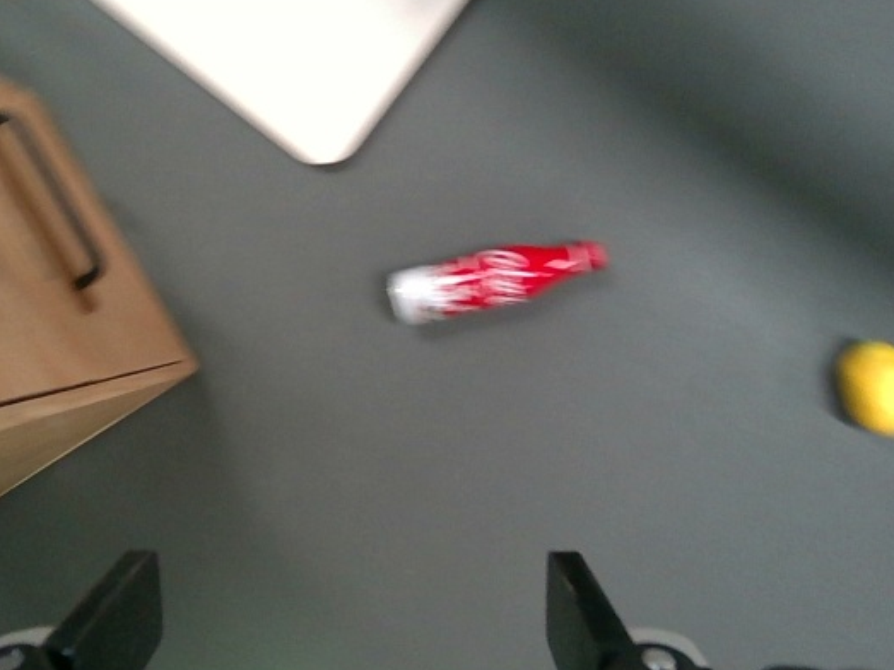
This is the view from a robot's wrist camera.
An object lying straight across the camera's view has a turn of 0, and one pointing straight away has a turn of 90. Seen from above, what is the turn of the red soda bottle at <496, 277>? About 12°
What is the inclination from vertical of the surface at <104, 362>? About 1°
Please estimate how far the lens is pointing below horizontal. About 84°
